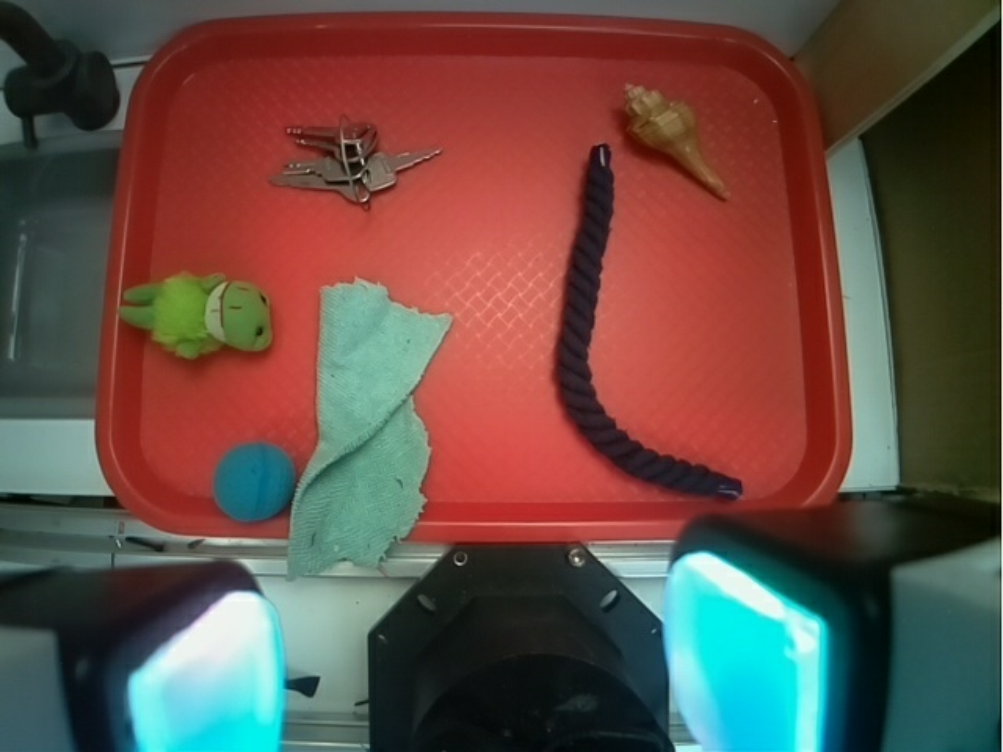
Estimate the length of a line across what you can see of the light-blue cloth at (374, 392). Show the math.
True size ~ 13.7 cm
Opposite edges: (351, 561), (388, 296)
Size in the image = sqrt((388 - 351)**2 + (561 - 296)**2) = 268 px
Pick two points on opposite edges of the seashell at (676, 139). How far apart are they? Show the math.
True size ~ 2.3 cm
Opposite edges: (667, 154), (693, 117)
Size in the image = sqrt((693 - 667)**2 + (154 - 117)**2) = 45 px
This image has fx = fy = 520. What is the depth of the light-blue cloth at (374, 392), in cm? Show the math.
Depth = focal length * true size / size in the image = 520 * 13.7 / 268 = 26.6 cm
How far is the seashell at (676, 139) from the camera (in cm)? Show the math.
Depth = focal length * true size / size in the image = 520 * 2.3 / 45 = 26.6 cm
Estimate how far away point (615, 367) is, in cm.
27.8
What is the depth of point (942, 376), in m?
0.251
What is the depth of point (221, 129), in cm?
29.1
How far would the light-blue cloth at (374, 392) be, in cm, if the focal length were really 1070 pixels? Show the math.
Depth = focal length * true size / size in the image = 1070 * 13.7 / 268 = 54.7 cm
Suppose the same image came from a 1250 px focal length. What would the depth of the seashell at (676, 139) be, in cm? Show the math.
Depth = focal length * true size / size in the image = 1250 * 2.3 / 45 = 63.9 cm
